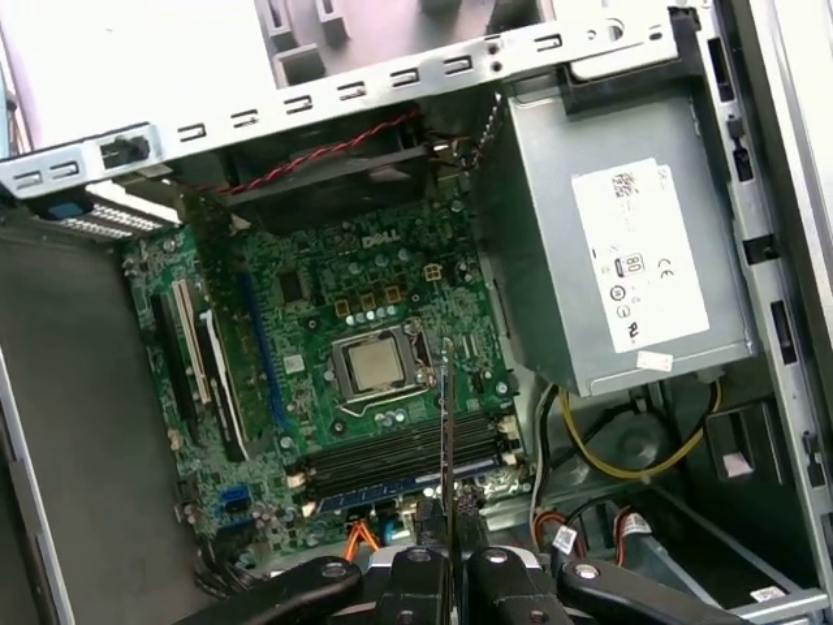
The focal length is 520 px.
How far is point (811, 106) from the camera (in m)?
0.202
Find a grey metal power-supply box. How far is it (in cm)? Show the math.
Position in the image: (614, 248)
Opposite edges: (584, 114), (643, 382)
Apparent span = sqrt((643 - 584)**2 + (382 - 114)**2) = 274 px
True span ~ 11.8 cm
Distance from the camera = focal length * true span / apparent span = 520 * 11.8 / 274 = 22.4 cm
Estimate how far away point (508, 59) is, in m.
0.206
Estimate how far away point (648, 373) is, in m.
0.222
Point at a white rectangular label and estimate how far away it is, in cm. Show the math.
Position in the image: (629, 205)
Opposite edges: (619, 167), (663, 341)
Apparent span = sqrt((663 - 619)**2 + (341 - 167)**2) = 179 px
True span ~ 7.7 cm
Distance from the camera = focal length * true span / apparent span = 520 * 7.7 / 179 = 22.4 cm
